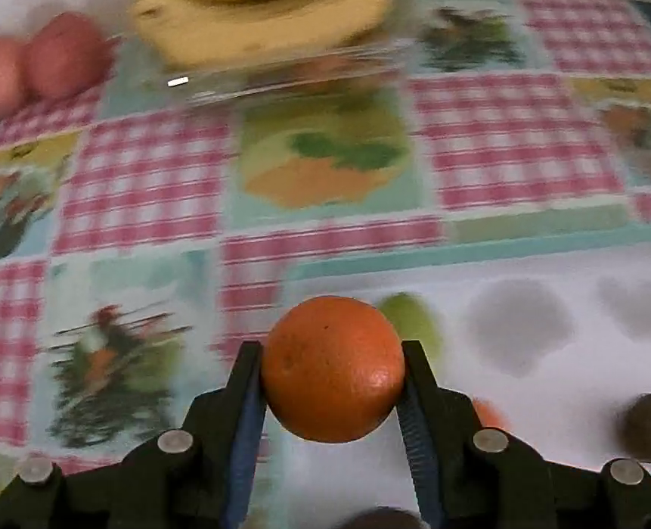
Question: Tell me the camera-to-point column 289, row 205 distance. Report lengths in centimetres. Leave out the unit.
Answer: 25.8

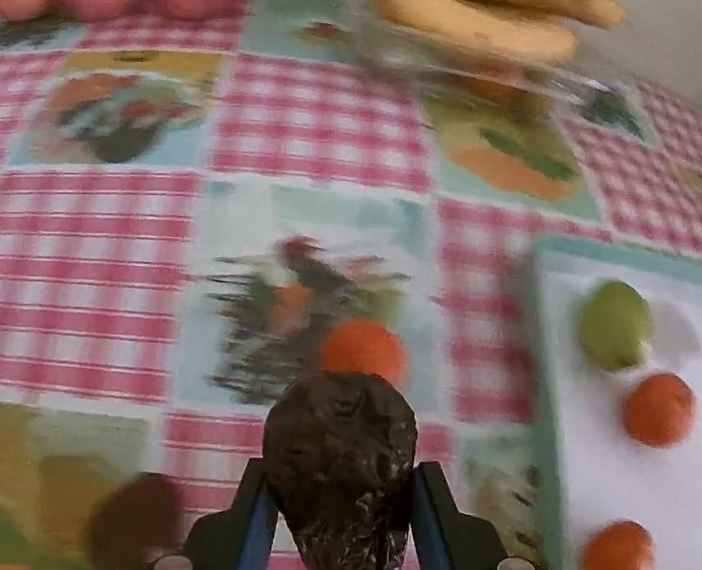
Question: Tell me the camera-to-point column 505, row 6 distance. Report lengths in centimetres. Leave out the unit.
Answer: 31.2

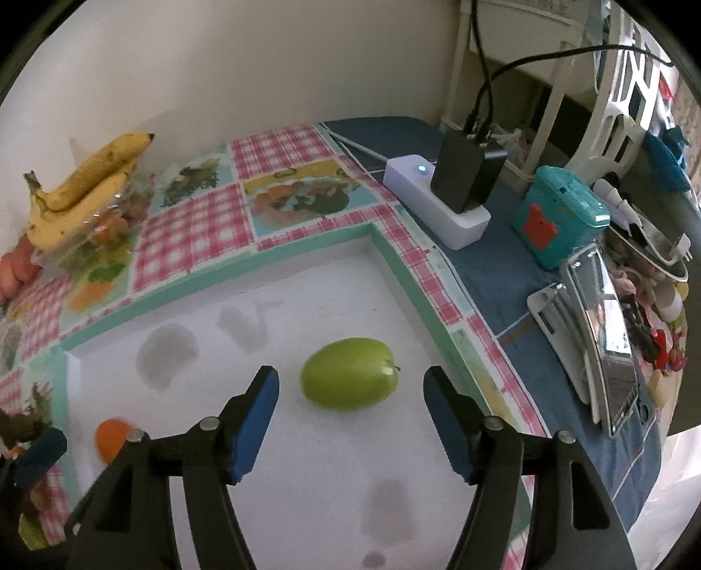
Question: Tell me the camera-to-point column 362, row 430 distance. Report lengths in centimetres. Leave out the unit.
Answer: 14.2

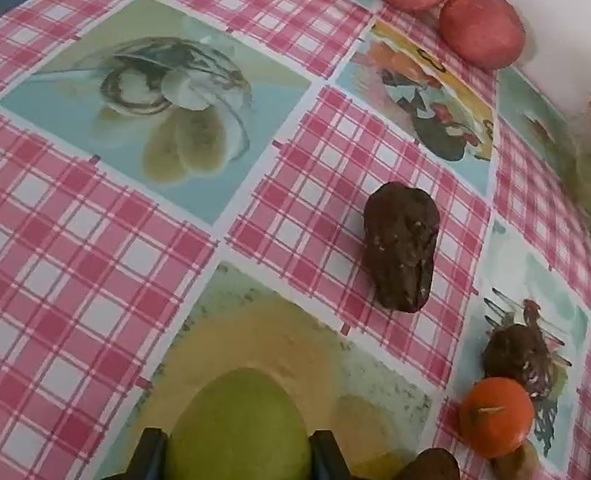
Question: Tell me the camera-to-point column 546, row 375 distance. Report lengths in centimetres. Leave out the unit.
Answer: 19.5

